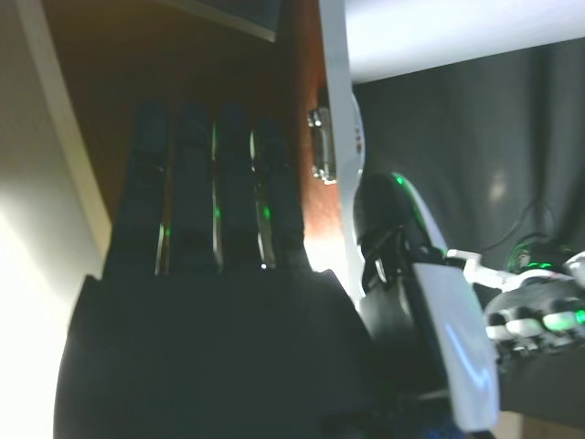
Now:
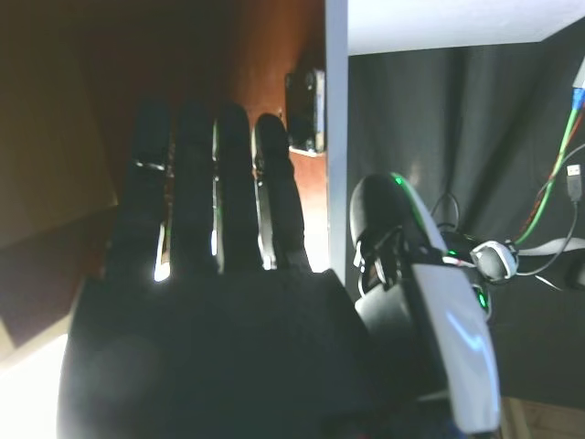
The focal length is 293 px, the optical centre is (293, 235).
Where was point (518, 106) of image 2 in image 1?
out of view
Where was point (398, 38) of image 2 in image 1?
[473, 47]
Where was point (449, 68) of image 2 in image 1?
[531, 69]
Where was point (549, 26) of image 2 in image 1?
out of view
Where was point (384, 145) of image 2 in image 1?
[462, 155]
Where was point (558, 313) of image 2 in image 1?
out of view
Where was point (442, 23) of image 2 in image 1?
[520, 26]
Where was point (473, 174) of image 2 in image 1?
[569, 179]
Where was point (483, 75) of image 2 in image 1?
[573, 72]
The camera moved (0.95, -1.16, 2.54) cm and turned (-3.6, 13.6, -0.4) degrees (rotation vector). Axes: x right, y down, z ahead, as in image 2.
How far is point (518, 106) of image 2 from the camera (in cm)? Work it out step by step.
Match in image 1: out of view, so can't triangulate
Depth ≈ 61.9 cm
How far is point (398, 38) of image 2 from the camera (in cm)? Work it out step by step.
Match in image 1: (473, 47)
Lens distortion: too large to triangulate
Depth ≈ 46.4 cm
